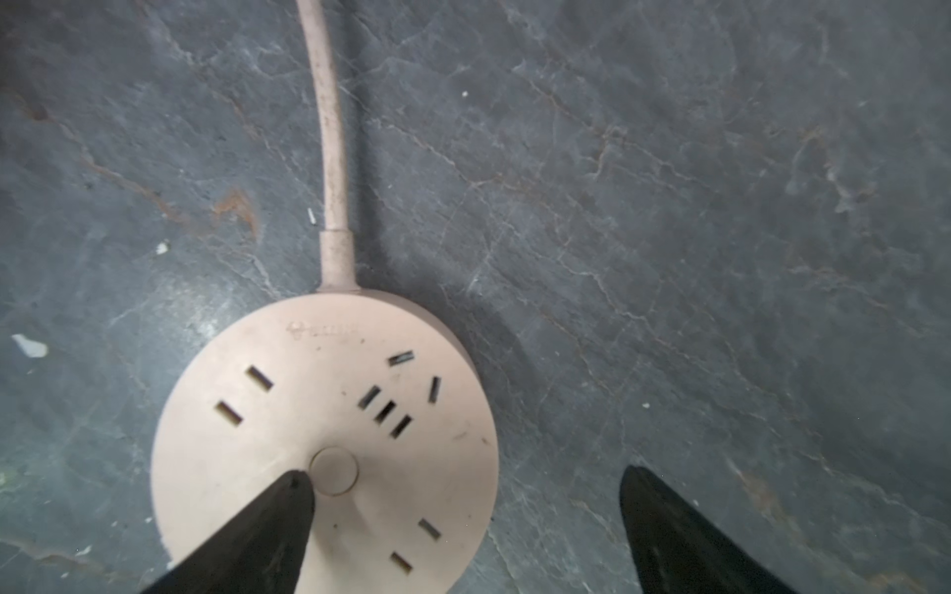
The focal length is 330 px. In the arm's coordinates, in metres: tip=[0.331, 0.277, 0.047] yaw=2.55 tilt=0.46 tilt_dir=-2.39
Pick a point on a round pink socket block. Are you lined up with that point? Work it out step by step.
Round pink socket block: at (323, 437)
Where the gripper would land: (457, 465)
Offset right in the image ≈ -0.041 m
Offset up in the image ≈ 0.010 m
Image right, in the arm's axes = (cos(yaw), sin(yaw)) = (cos(2.55), sin(2.55)) = (-0.830, 0.558)
Image up, in the arm's axes = (-sin(yaw), cos(yaw)) = (-0.558, -0.830)
Move = offset right * image right + offset up * image up = -0.041 * (-0.830, 0.558) + 0.010 * (-0.558, -0.830) = (0.028, -0.031) m
New position = tip + move = (0.331, 0.277) + (0.028, -0.031) = (0.359, 0.246) m
Distance to move = sqrt(0.028^2 + (-0.031)^2) = 0.042 m
Lined up (within 0.02 m)? 0.042 >= 0.02, so no
